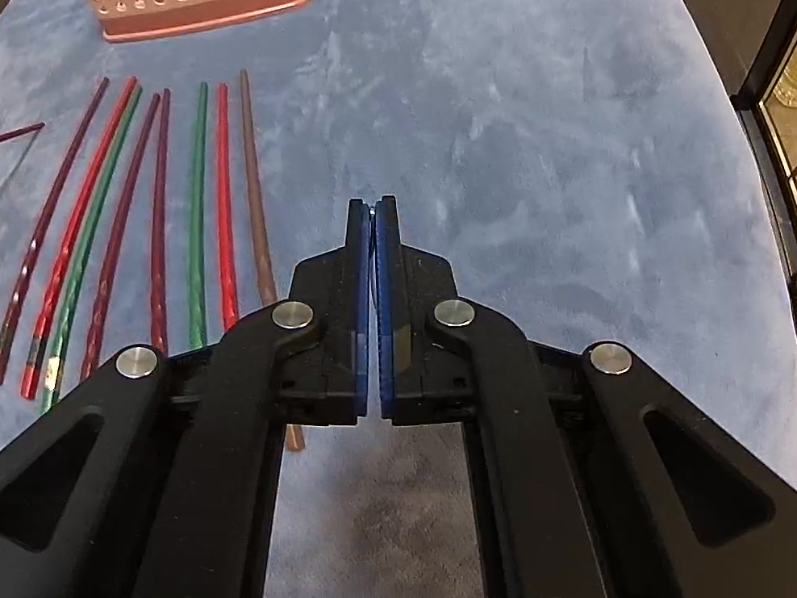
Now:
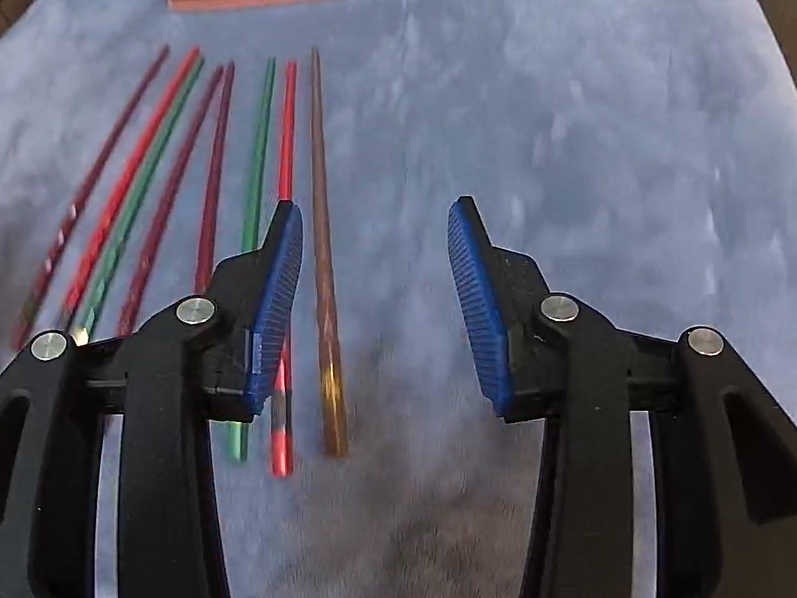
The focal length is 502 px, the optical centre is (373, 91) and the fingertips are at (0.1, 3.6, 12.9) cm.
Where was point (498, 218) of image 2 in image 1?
[423, 218]
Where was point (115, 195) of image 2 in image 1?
[70, 226]
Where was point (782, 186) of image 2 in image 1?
[705, 164]
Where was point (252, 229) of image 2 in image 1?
[197, 248]
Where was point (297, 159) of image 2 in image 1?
[233, 178]
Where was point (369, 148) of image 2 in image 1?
[299, 162]
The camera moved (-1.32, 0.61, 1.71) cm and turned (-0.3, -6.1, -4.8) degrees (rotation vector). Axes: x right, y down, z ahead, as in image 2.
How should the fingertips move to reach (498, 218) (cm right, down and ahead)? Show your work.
In image 1: (423, 218)
Lens distortion: too large to triangulate
Depth by eye ≈ 22.8 cm
Right of the camera ≈ 6.0 cm
Down from the camera ≈ 6.0 cm
From the fingertips = (right, down, depth) - fingertips = (6.0, 6.0, 22.8) - (0.1, 3.6, 12.9) = (5.9, 2.4, 9.9) cm
Between the fingers? no
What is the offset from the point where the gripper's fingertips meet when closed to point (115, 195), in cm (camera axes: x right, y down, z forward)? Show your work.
In image 1: (70, 226)
Lens distortion: too large to triangulate
Depth by eye ≈ 26.4 cm
Right of the camera ≈ -15.3 cm
Down from the camera ≈ 6.1 cm
From the fingertips = (right, down, depth) - fingertips = (-15.3, 6.1, 26.4) - (0.1, 3.6, 12.9) = (-15.4, 2.5, 13.5) cm
Between the fingers? no
